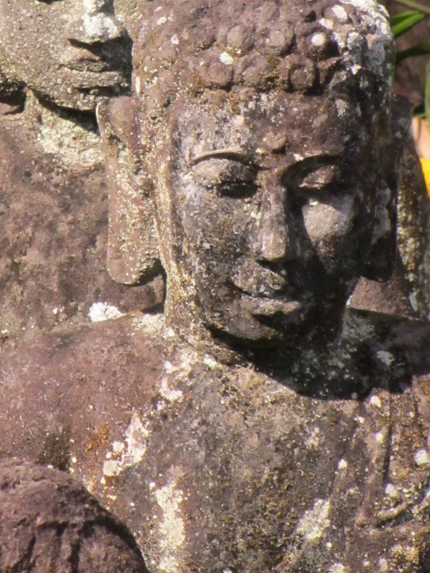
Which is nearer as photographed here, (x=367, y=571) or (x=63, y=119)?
(x=367, y=571)

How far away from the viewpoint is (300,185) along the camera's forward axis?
3075 mm

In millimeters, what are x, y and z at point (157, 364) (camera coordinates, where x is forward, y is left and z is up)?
(3333, 66, -91)

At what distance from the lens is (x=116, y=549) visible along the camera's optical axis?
2597mm

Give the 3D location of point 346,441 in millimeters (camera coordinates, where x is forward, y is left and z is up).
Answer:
(3252, -149, -175)

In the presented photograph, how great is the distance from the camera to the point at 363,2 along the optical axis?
3.19 metres

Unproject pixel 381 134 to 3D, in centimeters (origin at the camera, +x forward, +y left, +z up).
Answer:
(325, -19, 17)

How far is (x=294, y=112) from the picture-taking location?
302 cm

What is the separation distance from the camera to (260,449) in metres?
3.23

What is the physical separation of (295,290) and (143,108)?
1.04 feet

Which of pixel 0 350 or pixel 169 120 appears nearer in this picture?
pixel 169 120

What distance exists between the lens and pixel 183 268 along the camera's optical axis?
3207 mm

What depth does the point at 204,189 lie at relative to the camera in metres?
3.09

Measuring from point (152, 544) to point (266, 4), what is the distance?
64 centimetres

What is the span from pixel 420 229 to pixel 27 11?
69 cm

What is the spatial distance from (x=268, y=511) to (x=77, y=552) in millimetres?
690

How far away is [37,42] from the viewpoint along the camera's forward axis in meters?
4.35

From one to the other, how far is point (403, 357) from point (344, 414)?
16cm

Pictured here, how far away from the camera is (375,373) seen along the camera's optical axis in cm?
334

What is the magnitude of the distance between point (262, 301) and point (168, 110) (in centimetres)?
24
